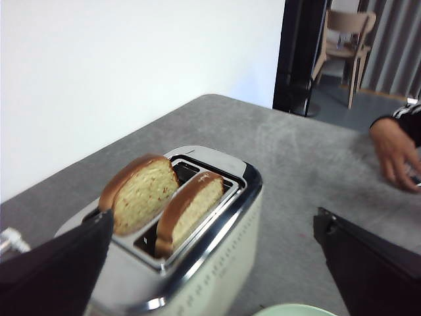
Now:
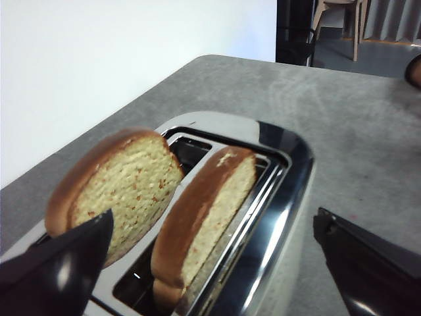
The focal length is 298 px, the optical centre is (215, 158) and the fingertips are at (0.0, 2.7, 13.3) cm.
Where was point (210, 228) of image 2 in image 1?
[190, 214]
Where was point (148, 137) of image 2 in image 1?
[161, 160]
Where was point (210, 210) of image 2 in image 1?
[191, 204]
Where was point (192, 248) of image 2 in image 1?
[179, 222]
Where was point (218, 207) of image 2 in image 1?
[196, 203]
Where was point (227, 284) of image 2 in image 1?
[194, 248]
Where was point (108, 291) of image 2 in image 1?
[131, 244]
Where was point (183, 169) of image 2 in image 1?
[179, 183]
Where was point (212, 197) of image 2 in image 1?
[193, 196]
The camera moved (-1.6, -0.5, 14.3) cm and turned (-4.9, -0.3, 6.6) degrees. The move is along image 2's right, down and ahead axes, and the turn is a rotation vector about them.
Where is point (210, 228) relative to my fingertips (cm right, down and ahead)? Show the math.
In image 1: (190, 214)
Lens distortion: small
Corrected for the turn = (190, 214) rotated by (4.9, 0.3, -6.6) degrees = (197, 190)
Parallax in y = 190 - 228 = -38 px
Pixels from centre = 190 - 158 = 32 px
Depth = (focal length * move down - pixels from centre * move ahead) / parallax = (298 * (-0.5) - 32 * 14.3) / (-38) = (-149 - 457.6) / (-38) = -606.6 / (-38) = 16.0 cm
Right of the camera = (x - centre x) * depth / focal length = (210 - 215) * 16.0 / 298 = -0.3 cm
Down from the camera = (y - centre y) * depth / focal length = (228 - 158) * 16.0 / 298 = 3.8 cm
From the fingertips = (right, down, depth) - fingertips = (-0.3, 3.8, 16.0) - (0.0, 2.7, 13.3) = (-0.3, 1.1, 2.7) cm
Would the fingertips close on that exact spot? no
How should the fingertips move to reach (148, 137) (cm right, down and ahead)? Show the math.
In image 1: (161, 160)
Lens distortion: small, but the point shifts too little to triangulate reliably
Depth by eye ≈ 22.0 cm
Right of the camera = (x - centre x) * depth / focal length = (148 - 215) * 22.0 / 298 = -4.9 cm
Down from the camera = (y - centre y) * depth / focal length = (137 - 158) * 22.0 / 298 = -1.6 cm
From the fingertips = (right, down, depth) - fingertips = (-4.9, -1.6, 22.0) - (0.0, 2.7, 13.3) = (-4.9, -4.3, 8.7) cm
Would the fingertips close on that exact spot? no
